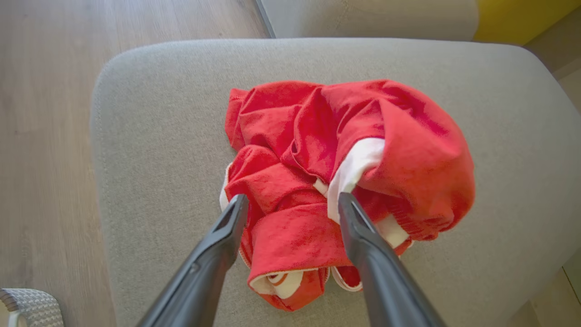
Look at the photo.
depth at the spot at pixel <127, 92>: 28.0 centimeters.
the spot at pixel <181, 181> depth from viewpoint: 24.6 centimeters.
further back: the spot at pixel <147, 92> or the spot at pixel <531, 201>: The spot at pixel <531, 201>.
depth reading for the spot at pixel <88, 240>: 48.7 centimeters.
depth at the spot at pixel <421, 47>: 42.9 centimeters.
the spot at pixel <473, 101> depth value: 41.3 centimeters.
